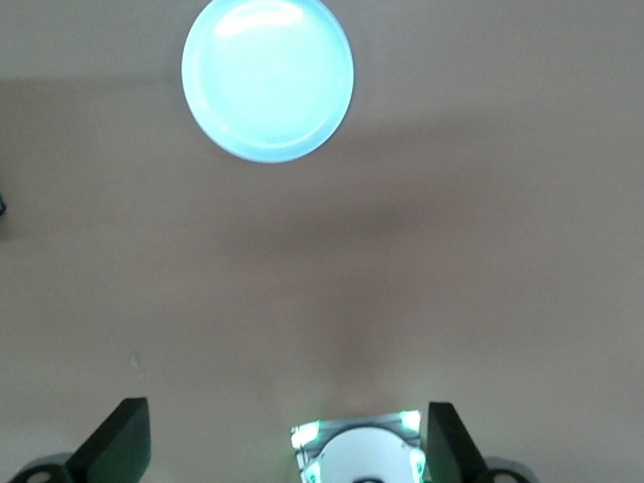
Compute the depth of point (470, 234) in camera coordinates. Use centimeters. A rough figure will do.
61 centimeters
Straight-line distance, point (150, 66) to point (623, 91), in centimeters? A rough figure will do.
54 centimeters
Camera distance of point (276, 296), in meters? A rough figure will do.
0.64 meters
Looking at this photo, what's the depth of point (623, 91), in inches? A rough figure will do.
21 inches
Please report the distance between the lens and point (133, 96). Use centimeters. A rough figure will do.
54 centimeters
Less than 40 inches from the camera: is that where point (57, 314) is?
yes
